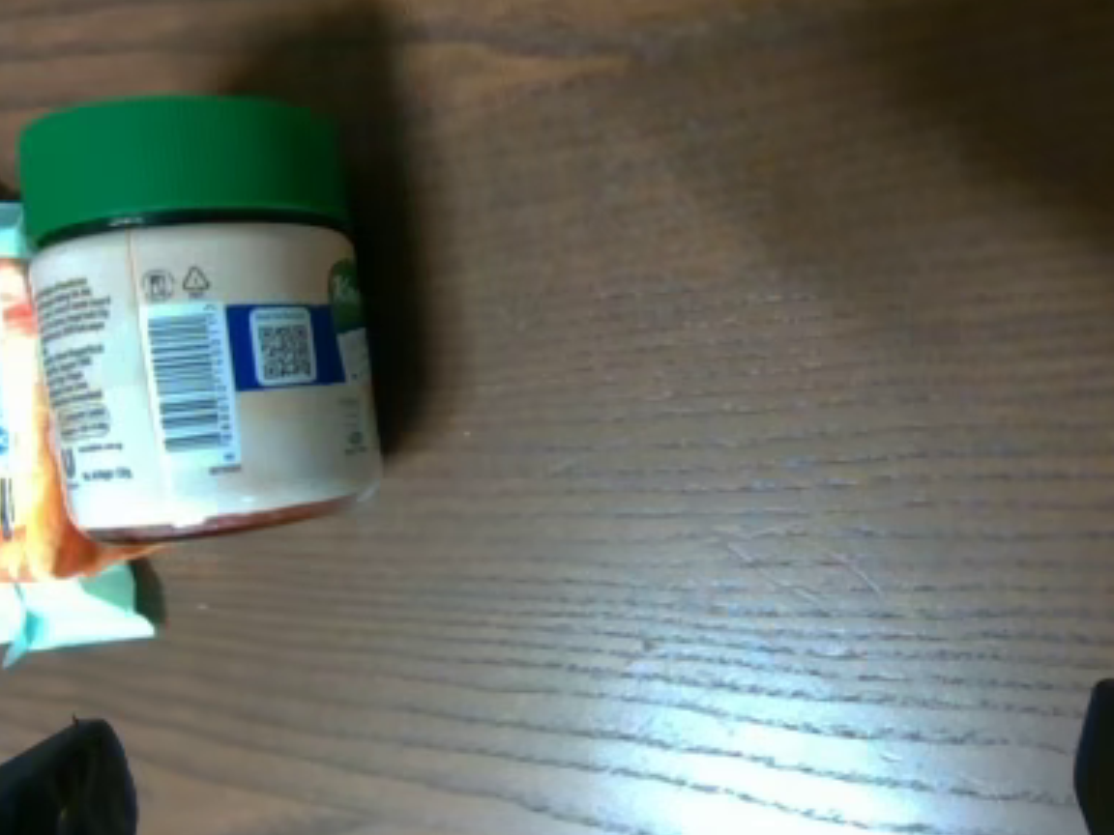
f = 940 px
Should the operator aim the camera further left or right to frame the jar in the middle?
Left

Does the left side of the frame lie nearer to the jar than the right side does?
Yes

